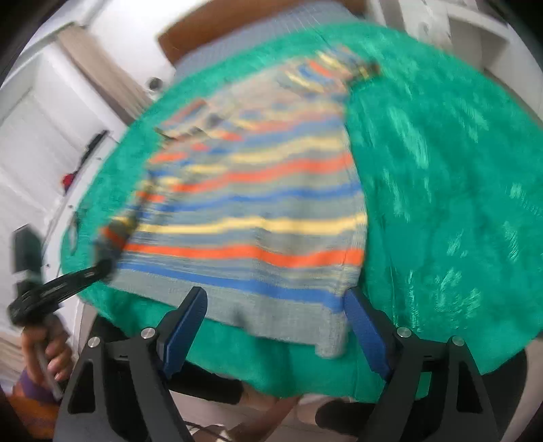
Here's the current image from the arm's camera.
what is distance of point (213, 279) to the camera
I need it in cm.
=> About 17.6 centimeters.
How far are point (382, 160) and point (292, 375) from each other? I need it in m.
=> Approximately 0.205 meters.
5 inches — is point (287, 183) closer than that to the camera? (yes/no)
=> No
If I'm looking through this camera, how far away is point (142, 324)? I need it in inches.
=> It's roughly 8.2 inches from the lens.
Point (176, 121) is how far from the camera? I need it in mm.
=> About 384 millimeters from the camera.
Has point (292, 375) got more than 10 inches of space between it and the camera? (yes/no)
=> No
